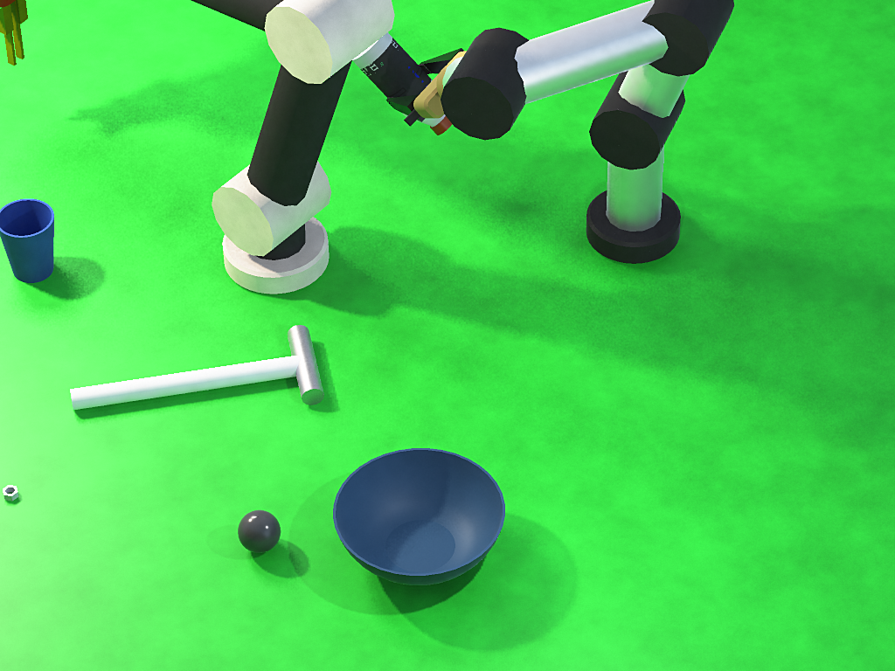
[INFO] the nut at [10, 495] depth from viewpoint (meters): 3.10
[INFO] distance from the bowl at [419, 515] to the ball at [259, 531] (meters): 0.19
[INFO] depth at the ball at [259, 531] (meters): 3.01
[INFO] measured depth of the bottle at [397, 74] (meters): 3.36
[INFO] distance from the bottle at [397, 74] to the nut at [10, 495] (meters): 0.71
